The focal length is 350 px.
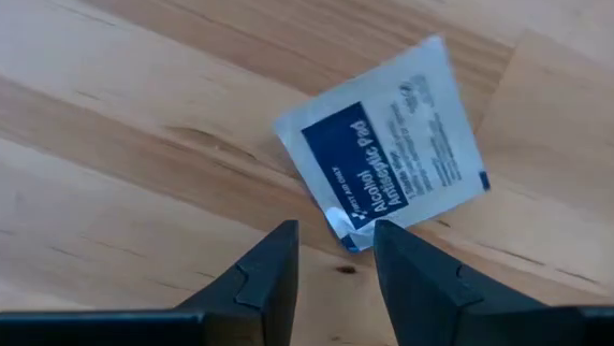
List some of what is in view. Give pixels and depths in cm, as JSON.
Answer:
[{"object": "square white packet", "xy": [389, 141], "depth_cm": 10.7}]

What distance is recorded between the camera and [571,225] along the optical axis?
12.2 centimetres

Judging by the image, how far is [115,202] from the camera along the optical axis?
0.108 m

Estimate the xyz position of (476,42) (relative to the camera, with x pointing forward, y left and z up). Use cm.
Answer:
(10.8, -5.3, 4.1)

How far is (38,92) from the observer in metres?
0.100

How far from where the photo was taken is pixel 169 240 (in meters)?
0.111

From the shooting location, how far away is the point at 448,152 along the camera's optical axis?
10.9 centimetres

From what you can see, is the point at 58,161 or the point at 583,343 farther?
the point at 58,161

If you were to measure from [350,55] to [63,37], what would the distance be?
0.272 ft

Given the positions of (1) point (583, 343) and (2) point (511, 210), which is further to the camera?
(2) point (511, 210)

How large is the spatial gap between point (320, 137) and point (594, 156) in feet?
0.313

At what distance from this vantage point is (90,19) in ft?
0.323

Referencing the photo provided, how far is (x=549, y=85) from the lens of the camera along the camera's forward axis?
0.112 metres

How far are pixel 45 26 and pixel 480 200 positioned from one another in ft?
0.468

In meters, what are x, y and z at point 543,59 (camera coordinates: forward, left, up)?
(0.111, -0.076, 0.037)

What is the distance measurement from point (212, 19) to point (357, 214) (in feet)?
0.241

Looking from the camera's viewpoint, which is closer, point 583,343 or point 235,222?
point 583,343

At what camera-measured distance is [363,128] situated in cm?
10.5
